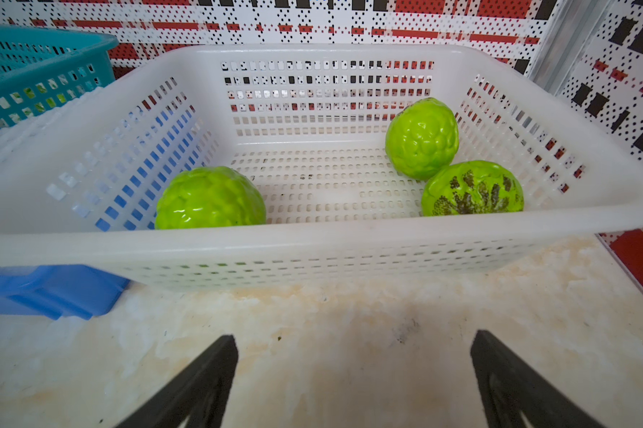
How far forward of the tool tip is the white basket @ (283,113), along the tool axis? 26.5 cm
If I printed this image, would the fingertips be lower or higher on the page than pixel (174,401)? higher
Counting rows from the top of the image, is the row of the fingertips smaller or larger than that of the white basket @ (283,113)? larger
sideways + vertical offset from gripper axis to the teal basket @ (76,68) left 28.5 cm and up 10.1 cm
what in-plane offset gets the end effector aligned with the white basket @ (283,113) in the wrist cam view left 8.7 cm and up 5.6 cm
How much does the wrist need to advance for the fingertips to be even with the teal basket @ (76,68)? 22.1 cm
